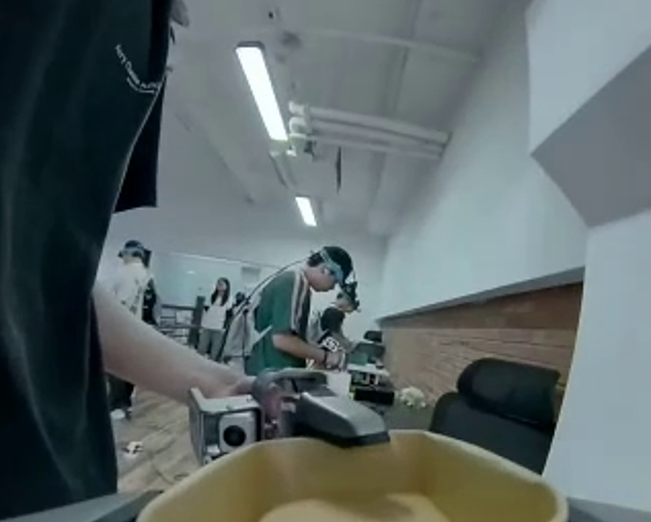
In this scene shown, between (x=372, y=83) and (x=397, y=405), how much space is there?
2.646 m

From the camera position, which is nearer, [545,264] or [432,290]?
[545,264]

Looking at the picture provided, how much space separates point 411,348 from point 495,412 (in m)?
2.153

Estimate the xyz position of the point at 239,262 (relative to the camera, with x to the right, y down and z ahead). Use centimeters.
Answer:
(-153.2, -1.4, 553.9)

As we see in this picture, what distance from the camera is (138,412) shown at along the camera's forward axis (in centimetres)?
263.6

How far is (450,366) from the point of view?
173.1 cm

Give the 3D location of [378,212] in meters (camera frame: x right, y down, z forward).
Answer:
(0.857, -0.800, 5.128)

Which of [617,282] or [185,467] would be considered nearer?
[617,282]

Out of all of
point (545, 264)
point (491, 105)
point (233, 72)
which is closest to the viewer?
point (545, 264)

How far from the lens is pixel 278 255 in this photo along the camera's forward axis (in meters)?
5.715

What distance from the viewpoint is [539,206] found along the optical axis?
91.9 cm

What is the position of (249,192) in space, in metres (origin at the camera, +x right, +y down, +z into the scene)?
(-1.402, -1.305, 5.893)

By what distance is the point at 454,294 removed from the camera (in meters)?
1.582

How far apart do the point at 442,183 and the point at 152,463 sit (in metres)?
3.026

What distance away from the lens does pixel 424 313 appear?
268.2cm

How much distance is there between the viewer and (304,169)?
3823 millimetres

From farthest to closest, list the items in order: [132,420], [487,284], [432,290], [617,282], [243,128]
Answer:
[243,128], [132,420], [432,290], [487,284], [617,282]

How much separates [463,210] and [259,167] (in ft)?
12.894

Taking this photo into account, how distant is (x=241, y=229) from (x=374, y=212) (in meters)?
2.416

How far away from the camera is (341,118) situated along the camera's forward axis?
263.3 cm

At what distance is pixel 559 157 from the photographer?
0.554 m

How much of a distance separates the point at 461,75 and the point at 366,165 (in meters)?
1.852

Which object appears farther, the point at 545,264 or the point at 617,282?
the point at 545,264
